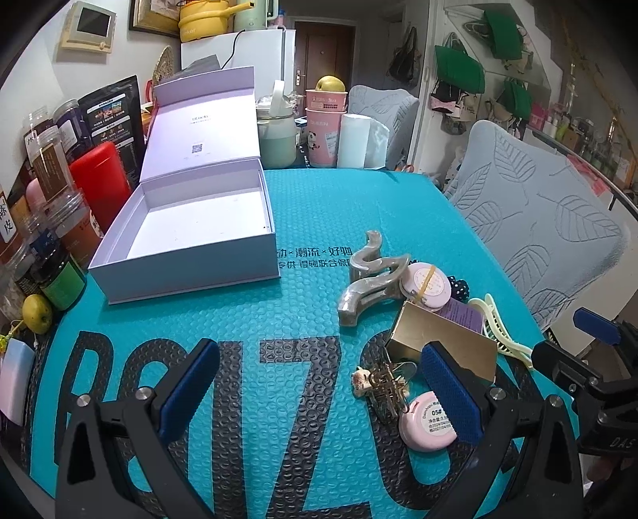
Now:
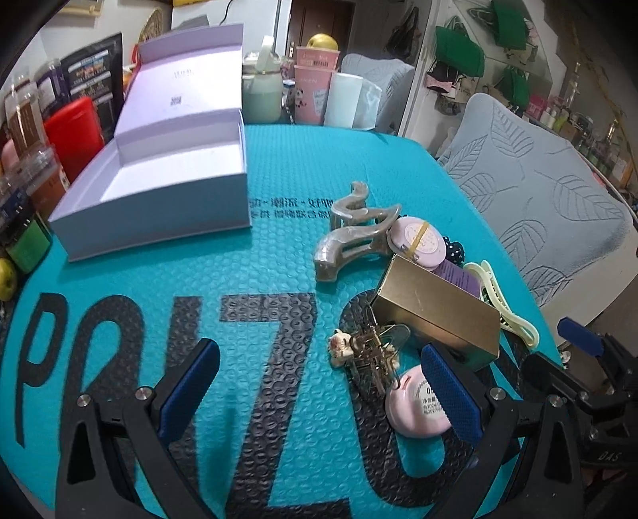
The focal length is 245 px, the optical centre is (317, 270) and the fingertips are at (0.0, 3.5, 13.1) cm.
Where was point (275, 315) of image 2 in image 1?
[306, 356]
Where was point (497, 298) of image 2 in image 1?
[498, 328]
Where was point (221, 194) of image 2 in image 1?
[254, 251]
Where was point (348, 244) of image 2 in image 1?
[366, 294]
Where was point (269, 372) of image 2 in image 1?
[303, 403]
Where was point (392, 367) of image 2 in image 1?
[403, 395]
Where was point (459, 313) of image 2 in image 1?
[461, 349]
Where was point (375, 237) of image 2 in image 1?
[389, 285]
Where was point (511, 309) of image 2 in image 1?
[511, 337]
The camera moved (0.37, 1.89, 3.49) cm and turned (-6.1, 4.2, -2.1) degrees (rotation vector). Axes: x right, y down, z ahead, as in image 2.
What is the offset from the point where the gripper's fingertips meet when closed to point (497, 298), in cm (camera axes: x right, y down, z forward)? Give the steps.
In image 1: (498, 328)
Lens distortion: too large to triangulate
Depth ≈ 18.2 cm
Right of the camera ≈ 16.8 cm
Down from the camera ≈ 2.6 cm
Offset = (right, down, depth) - fingertips = (16.8, 2.6, 18.2) - (0.0, 3.5, 13.1) = (16.8, -0.9, 5.1) cm
Is that point where the fingertips would close? no
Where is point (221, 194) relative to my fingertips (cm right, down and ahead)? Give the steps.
In image 1: (254, 251)
Lens distortion: too large to triangulate
Depth ≈ 18.8 cm
Right of the camera ≈ -8.0 cm
Down from the camera ≈ -6.4 cm
Offset = (right, down, depth) - fingertips = (-8.0, -6.4, 18.8) - (0.0, 3.5, 13.1) = (-8.0, -9.9, 5.7) cm
Is that point where the fingertips would close? no
